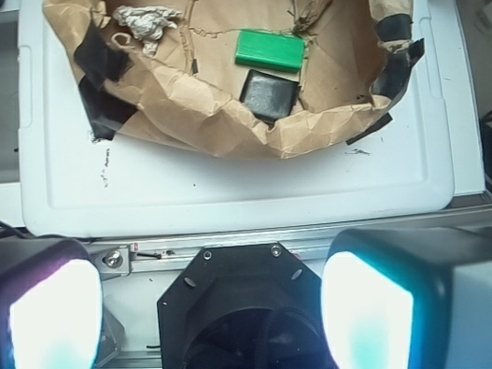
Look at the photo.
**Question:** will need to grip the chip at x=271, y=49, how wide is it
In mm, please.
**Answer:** Looks like 33mm.

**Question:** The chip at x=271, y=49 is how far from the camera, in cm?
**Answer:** The camera is 28.1cm from the chip at x=271, y=49.

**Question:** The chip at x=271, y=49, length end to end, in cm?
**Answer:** About 6.2cm, I think.

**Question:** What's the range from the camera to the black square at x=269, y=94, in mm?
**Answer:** Maybe 278mm.

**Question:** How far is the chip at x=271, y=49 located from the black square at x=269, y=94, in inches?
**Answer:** Approximately 1.7in.

